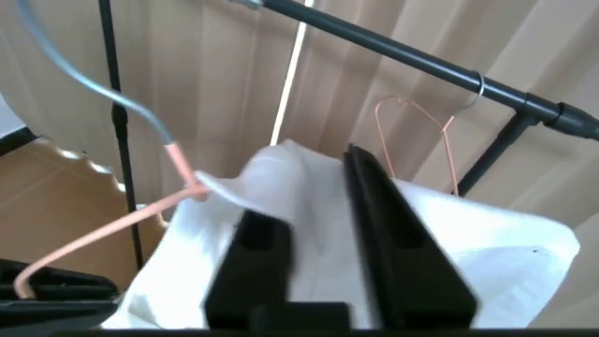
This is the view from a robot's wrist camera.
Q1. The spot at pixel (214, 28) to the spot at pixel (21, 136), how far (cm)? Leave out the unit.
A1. 152.7

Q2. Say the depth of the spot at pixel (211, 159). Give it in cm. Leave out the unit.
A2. 103.2

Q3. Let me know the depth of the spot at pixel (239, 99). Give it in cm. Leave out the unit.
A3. 82.7

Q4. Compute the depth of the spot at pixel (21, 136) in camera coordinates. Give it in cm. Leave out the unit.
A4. 157.1

